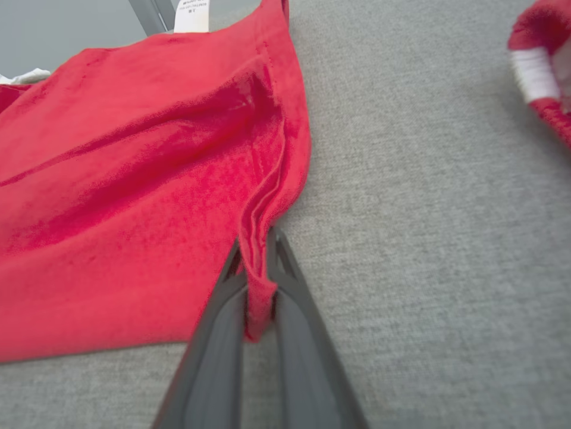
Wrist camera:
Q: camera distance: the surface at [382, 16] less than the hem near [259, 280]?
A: Nope.
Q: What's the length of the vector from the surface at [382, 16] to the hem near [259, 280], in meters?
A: 0.190 meters.
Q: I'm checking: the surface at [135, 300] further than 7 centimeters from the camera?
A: Yep.
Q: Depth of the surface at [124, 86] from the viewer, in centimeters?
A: 18.0 centimeters.
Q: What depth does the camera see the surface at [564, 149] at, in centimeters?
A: 11.1 centimeters.
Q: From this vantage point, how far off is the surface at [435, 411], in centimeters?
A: 7.7 centimeters.
